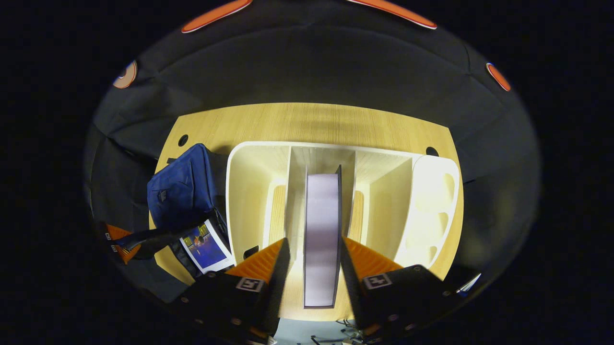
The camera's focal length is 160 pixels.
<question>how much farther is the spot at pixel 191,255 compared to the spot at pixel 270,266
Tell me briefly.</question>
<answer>Close to 0.164 m.</answer>
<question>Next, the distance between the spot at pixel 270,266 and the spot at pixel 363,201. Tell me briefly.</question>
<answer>Estimated: 0.277 m.</answer>
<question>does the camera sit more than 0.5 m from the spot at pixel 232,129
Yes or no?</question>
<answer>no</answer>
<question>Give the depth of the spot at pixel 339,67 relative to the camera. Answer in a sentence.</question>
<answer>That's 0.209 m.</answer>
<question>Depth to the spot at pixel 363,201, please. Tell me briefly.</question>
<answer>Maybe 0.323 m.</answer>
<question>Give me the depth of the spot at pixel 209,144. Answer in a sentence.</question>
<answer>It's 0.400 m away.</answer>
